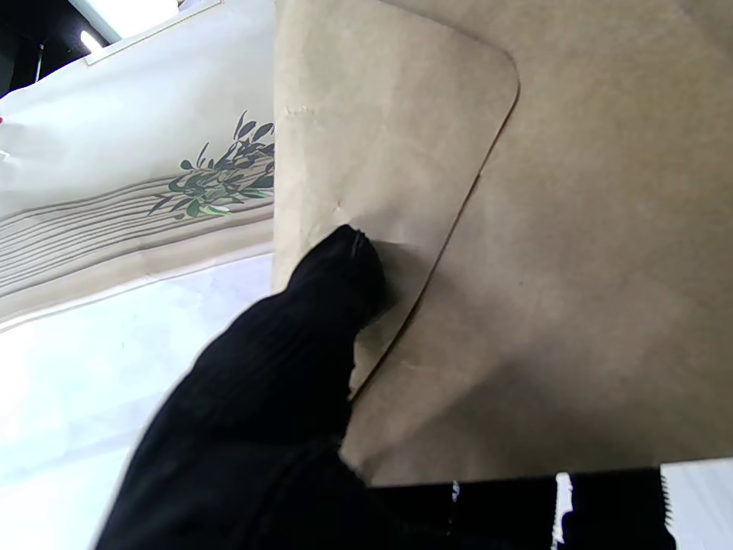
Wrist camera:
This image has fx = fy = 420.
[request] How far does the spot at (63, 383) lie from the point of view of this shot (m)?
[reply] Around 0.601 m.
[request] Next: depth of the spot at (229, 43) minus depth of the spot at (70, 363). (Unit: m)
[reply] The spot at (229, 43) is 0.400 m farther back.
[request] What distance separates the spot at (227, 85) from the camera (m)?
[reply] 0.964 m from the camera.
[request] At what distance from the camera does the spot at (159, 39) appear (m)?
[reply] Looks like 1.099 m.
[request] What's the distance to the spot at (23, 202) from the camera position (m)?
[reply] It's 0.934 m away.
